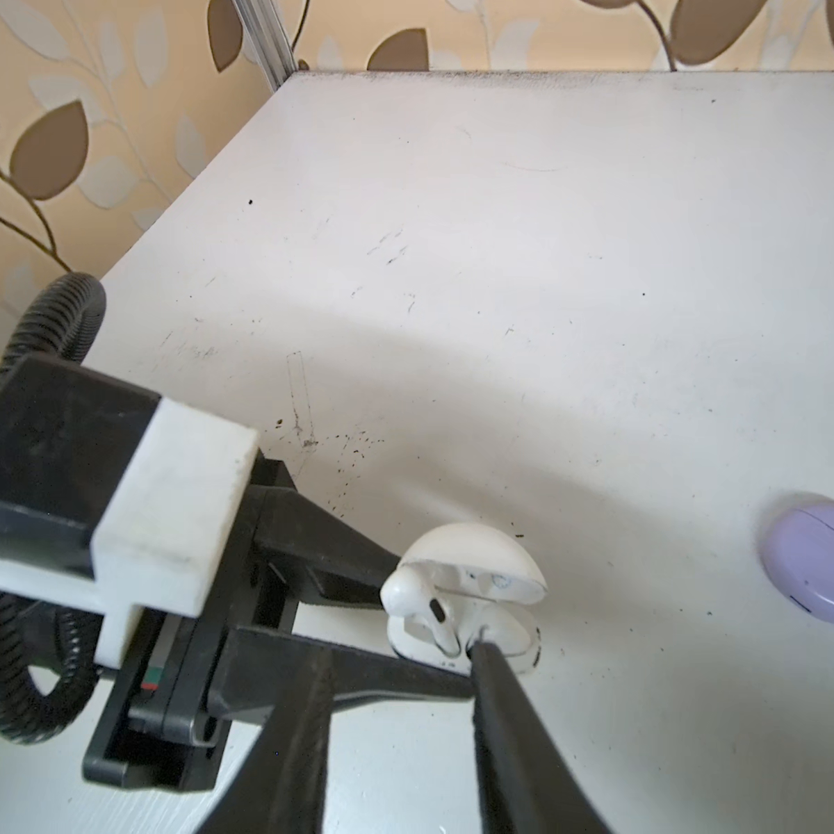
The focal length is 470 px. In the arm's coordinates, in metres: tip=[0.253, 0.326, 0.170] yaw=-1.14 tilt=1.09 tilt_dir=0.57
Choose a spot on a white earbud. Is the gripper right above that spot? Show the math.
White earbud: at (421, 602)
Spot straight below the gripper: (446, 701)
Error right in the picture ≈ -0.004 m
Error up in the picture ≈ 0.023 m
Picture right, in the arm's axes = (cos(yaw), sin(yaw)) = (cos(-1.14), sin(-1.14)) = (0.418, -0.909)
Picture up, in the arm's axes = (-sin(yaw), cos(yaw)) = (0.909, 0.418)
Move = error right * picture right + error up * picture up = -0.004 * (0.418, -0.909) + 0.023 * (0.909, 0.418) = (0.019, 0.013) m
Goal = tip + move = (0.253, 0.326) + (0.019, 0.013) = (0.272, 0.339) m
Distance to move = sqrt(0.019^2 + 0.013^2) = 0.023 m
Lined up (within 0.02 m)? 0.023 >= 0.02, so no
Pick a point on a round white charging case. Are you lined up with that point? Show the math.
Round white charging case: at (503, 559)
Spot straight below the gripper: (446, 701)
Error right in the picture ≈ 0.022 m
Error up in the picture ≈ 0.034 m
Picture right, in the arm's axes = (cos(yaw), sin(yaw)) = (cos(-1.14), sin(-1.14)) = (0.418, -0.909)
Picture up, in the arm's axes = (-sin(yaw), cos(yaw)) = (0.909, 0.418)
Move = error right * picture right + error up * picture up = 0.022 * (0.418, -0.909) + 0.034 * (0.909, 0.418) = (0.040, -0.006) m
Goal = tip + move = (0.253, 0.326) + (0.040, -0.006) = (0.293, 0.320) m
Distance to move = sqrt(0.040^2 + (-0.006)^2) = 0.040 m
Lined up (within 0.02 m)? 0.040 >= 0.02, so no
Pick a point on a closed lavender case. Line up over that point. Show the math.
Closed lavender case: at (831, 570)
Spot straight below the gripper: (446, 701)
Error right in the picture ≈ 0.156 m
Error up in the picture ≈ 0.050 m
Picture right, in the arm's axes = (cos(yaw), sin(yaw)) = (cos(-1.14), sin(-1.14)) = (0.418, -0.909)
Picture up, in the arm's axes = (-sin(yaw), cos(yaw)) = (0.909, 0.418)
Move = error right * picture right + error up * picture up = 0.156 * (0.418, -0.909) + 0.050 * (0.909, 0.418) = (0.111, -0.121) m
Goal = tip + move = (0.253, 0.326) + (0.111, -0.121) = (0.364, 0.205) m
Distance to move = sqrt(0.111^2 + (-0.121)^2) = 0.164 m
Lined up before the move (within 0.02 m)? 0.164 >= 0.02, so no
